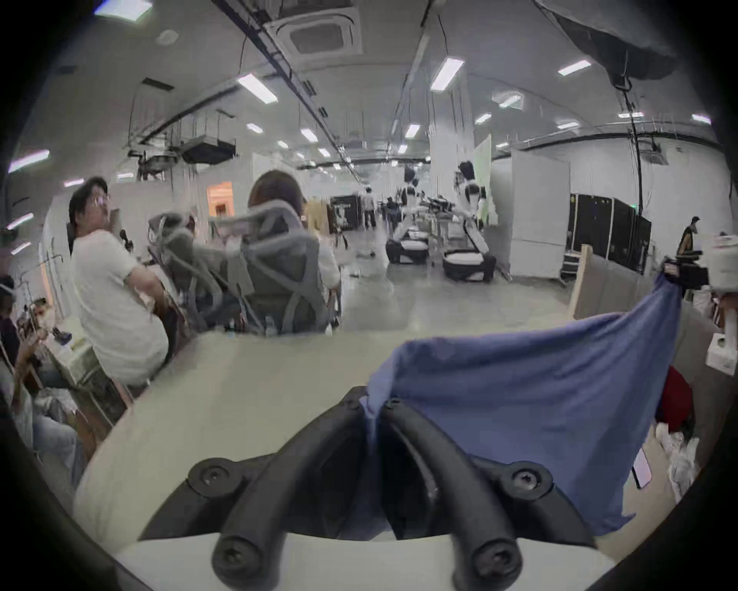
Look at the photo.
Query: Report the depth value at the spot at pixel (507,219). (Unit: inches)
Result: Around 99.6 inches
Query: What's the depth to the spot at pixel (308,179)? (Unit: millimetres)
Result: Around 6503 millimetres
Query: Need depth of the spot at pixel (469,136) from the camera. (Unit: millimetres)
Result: Around 4189 millimetres
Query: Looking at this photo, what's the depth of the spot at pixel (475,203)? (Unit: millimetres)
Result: Around 2284 millimetres
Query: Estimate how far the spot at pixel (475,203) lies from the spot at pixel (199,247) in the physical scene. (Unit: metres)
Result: Around 2.681 metres
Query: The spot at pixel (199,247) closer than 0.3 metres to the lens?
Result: No
